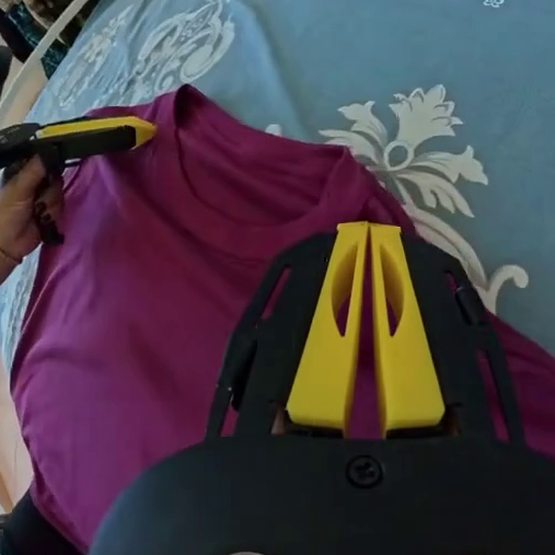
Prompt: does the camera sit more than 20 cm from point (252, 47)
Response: Yes

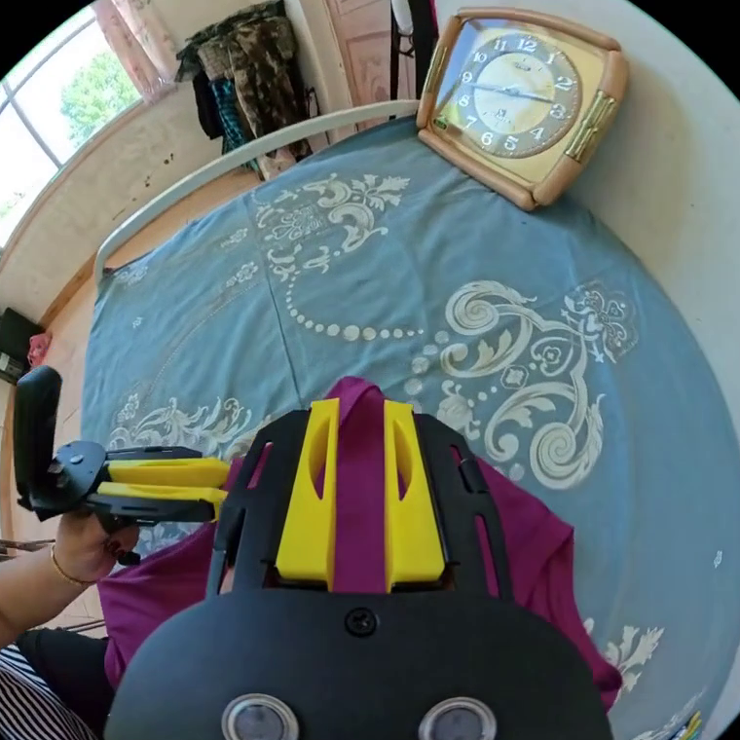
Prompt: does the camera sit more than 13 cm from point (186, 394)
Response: Yes

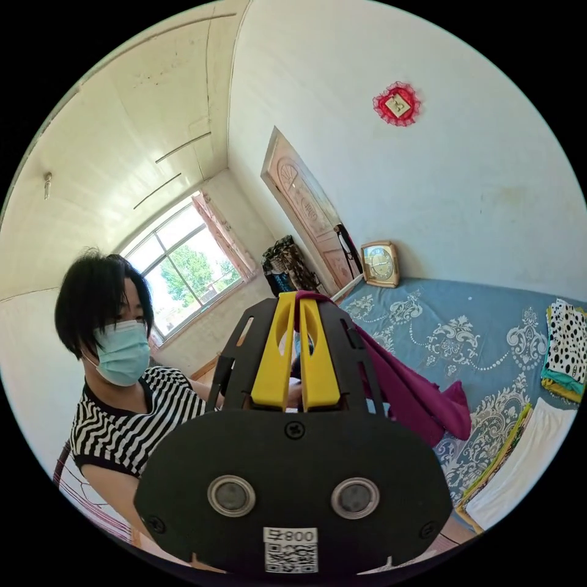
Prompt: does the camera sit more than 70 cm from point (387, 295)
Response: Yes

